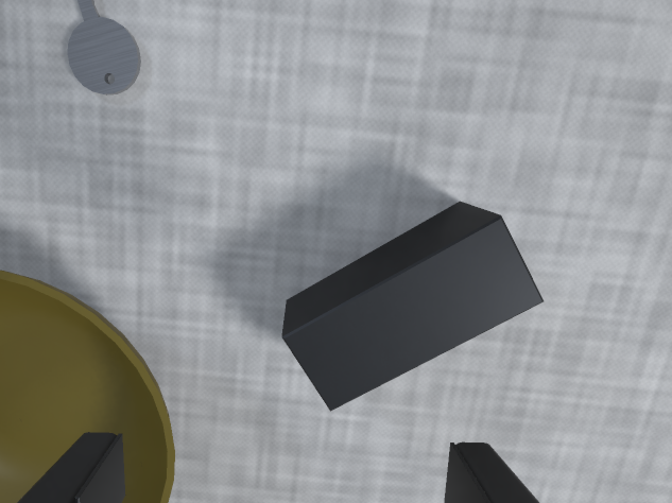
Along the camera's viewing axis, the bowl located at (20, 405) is 0.21 m out.
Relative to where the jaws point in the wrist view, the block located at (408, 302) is 0.02 m up.
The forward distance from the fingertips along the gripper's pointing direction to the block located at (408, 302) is 0.06 m.
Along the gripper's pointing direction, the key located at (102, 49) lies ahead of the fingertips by 0.09 m.
